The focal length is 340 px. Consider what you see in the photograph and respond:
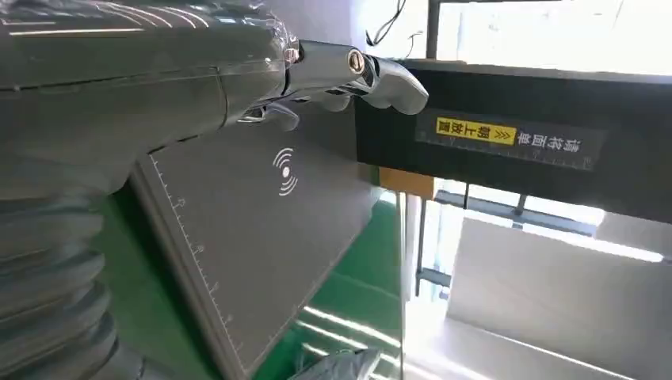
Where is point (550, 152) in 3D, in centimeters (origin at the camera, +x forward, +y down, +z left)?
(36.1, -4.2, -22.3)

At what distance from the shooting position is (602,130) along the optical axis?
12.81 inches

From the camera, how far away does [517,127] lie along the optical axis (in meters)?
0.367

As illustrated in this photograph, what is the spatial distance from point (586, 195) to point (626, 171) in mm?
43

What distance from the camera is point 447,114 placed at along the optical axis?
0.401 meters

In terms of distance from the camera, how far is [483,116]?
381mm

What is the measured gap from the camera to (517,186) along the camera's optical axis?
399 millimetres

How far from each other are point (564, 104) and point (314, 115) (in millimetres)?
260

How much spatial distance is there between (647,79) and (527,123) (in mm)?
99

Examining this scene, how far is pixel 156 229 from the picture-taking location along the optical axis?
0.243 metres

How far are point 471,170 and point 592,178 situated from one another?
123 mm

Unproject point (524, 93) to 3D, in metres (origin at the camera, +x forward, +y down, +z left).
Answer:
(0.346, -0.102, -0.187)

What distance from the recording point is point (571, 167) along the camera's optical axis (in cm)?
35.7

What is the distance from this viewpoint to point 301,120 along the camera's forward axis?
14.74 inches

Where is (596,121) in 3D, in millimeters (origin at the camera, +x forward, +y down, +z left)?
(325, -68, -246)

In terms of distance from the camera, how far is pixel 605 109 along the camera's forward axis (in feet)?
1.038

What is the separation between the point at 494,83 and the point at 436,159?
0.116 metres
